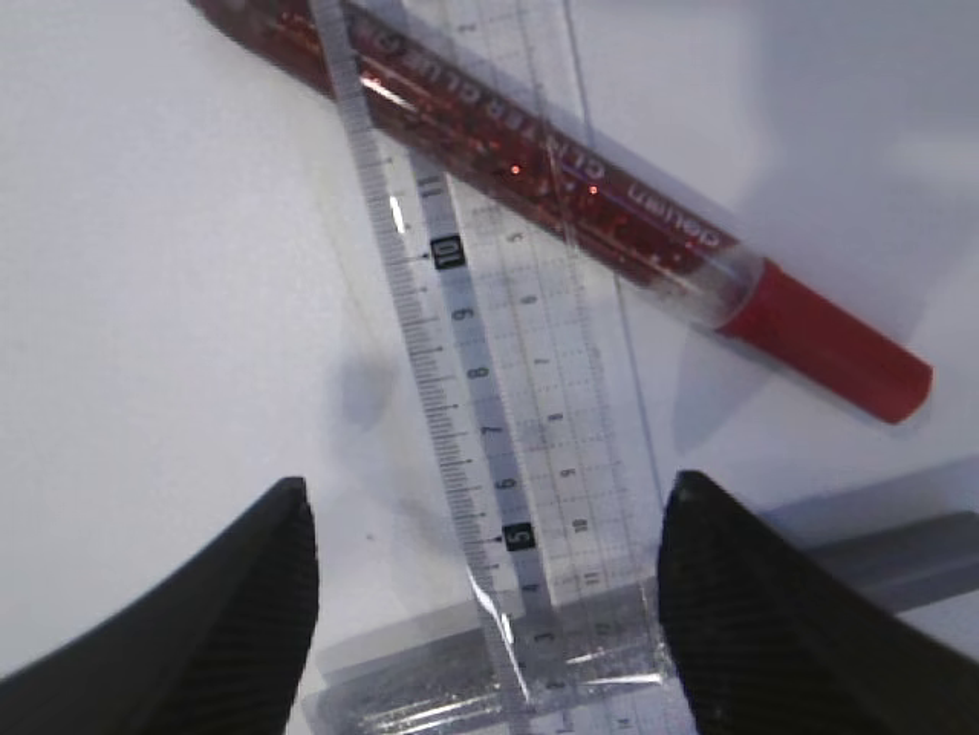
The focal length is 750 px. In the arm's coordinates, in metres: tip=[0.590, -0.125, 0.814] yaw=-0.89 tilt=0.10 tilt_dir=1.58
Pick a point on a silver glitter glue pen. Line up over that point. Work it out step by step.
Silver glitter glue pen: pixel (461, 674)
Spot straight below the gripper: (487, 478)
Gap right in the picture: about -0.005 m
Gap up in the picture: about -0.042 m
Picture right, in the arm's axes = (cos(yaw), sin(yaw)) = (cos(-0.89), sin(-0.89)) = (0.629, -0.777)
Picture up, in the arm's axes = (-sin(yaw), cos(yaw)) = (0.777, 0.629)
Move = gap right * picture right + gap up * picture up = -0.005 * (0.629, -0.777) + (-0.042) * (0.777, 0.629) = (-0.036, -0.023) m
Target = tip + move = (0.590, -0.125) + (-0.036, -0.023) = (0.554, -0.148) m
Distance to move = sqrt((-0.036)^2 + (-0.023)^2) = 0.043 m
Already lined up (within 0.02 m)? 0.043 >= 0.02, so no
